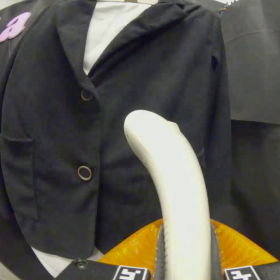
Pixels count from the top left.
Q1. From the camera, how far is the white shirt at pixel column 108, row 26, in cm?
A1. 26

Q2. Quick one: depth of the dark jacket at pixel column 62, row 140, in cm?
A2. 26

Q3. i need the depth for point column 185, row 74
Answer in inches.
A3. 11

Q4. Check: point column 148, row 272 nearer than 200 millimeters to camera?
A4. Yes.

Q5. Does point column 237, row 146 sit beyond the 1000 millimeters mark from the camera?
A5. No.

